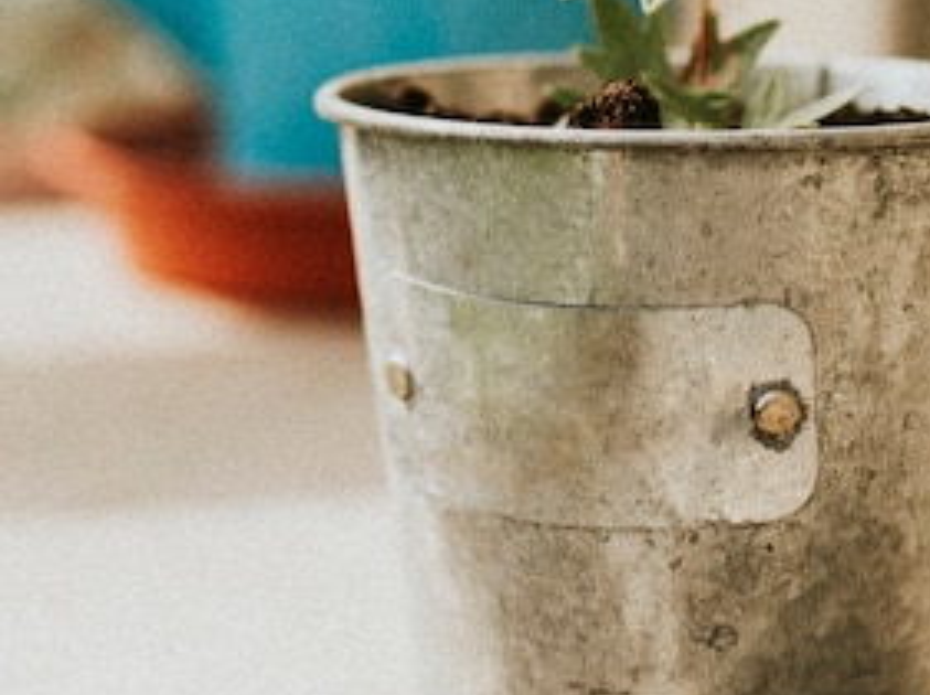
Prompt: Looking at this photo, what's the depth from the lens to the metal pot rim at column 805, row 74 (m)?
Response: Depth: 0.719 meters.

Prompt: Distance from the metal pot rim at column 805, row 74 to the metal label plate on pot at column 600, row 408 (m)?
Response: roughly 0.087 meters

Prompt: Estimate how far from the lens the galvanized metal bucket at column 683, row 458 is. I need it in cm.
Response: Maybe 65.3 centimeters.

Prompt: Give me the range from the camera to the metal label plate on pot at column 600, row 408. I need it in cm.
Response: The depth is 65.3 centimeters.

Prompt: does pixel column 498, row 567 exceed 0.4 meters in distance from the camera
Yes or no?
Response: Yes

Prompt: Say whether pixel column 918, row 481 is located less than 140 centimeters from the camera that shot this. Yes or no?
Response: Yes

